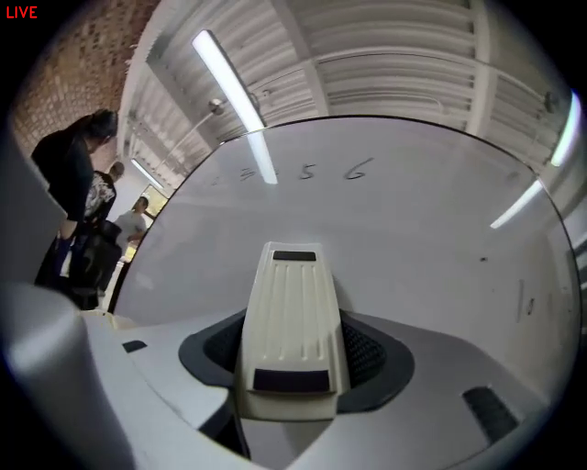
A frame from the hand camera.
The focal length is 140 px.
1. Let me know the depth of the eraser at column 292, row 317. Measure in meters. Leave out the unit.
0.074
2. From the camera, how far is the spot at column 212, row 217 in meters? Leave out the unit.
0.213
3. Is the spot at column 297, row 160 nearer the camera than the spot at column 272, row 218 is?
No
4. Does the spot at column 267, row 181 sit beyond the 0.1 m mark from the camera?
Yes
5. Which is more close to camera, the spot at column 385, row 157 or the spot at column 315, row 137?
spot at column 385, row 157
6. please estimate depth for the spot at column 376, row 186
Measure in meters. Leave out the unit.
0.152
